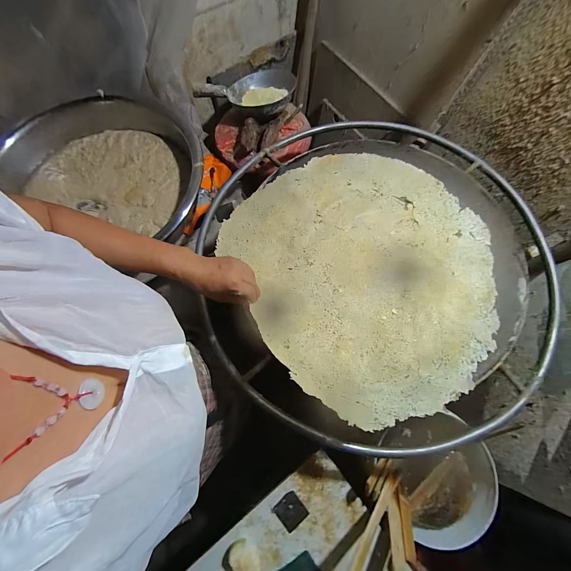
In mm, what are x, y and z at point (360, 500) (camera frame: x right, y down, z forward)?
(171, 493, 592)

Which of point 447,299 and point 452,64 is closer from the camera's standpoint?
point 447,299

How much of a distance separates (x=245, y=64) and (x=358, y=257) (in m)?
0.925

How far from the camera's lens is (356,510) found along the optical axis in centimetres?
58.6

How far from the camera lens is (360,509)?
0.586 metres

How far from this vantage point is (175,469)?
239 mm

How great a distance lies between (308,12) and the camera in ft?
3.179

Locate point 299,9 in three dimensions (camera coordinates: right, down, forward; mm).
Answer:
(52, -1030, 974)

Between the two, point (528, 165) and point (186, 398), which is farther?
point (528, 165)

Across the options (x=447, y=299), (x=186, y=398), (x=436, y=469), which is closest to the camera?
(x=186, y=398)

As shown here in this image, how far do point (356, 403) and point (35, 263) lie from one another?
47.3cm

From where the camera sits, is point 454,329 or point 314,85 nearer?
point 454,329

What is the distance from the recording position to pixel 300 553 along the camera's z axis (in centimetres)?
56.3

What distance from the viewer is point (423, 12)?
2.587ft

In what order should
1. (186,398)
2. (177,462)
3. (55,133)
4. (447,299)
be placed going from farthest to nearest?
(55,133)
(447,299)
(186,398)
(177,462)

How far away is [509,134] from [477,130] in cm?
9.0

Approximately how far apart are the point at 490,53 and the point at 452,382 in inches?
29.22

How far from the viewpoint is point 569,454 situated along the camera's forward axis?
58.2 cm

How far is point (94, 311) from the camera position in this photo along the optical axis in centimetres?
23.2

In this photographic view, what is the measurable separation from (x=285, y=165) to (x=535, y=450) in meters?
0.954

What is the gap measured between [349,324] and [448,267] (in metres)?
0.261

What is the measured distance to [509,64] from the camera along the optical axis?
626 mm

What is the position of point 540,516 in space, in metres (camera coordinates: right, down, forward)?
(0.600, 0.542, 0.608)
